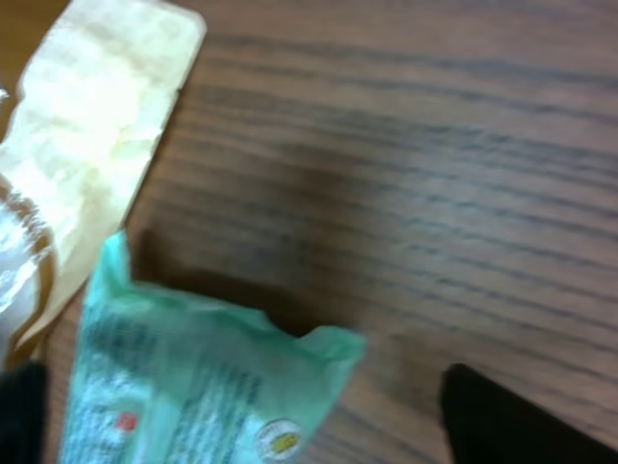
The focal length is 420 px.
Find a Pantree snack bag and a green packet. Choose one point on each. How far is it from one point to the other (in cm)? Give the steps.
Pantree snack bag: at (10, 92), depth ~ 12.8 cm
Green packet: at (200, 388), depth ~ 10.8 cm
Gap across the image ~ 10.3 cm
Depth gap = 12.8 - 10.8 = 2.0 cm
Total distance = sqrt(gap across the image**2 + depth gap**2) = sqrt(10.3**2 + 2.0**2) = 10.5 cm
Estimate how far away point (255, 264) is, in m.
0.135
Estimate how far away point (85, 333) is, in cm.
11.6
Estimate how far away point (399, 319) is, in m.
0.126
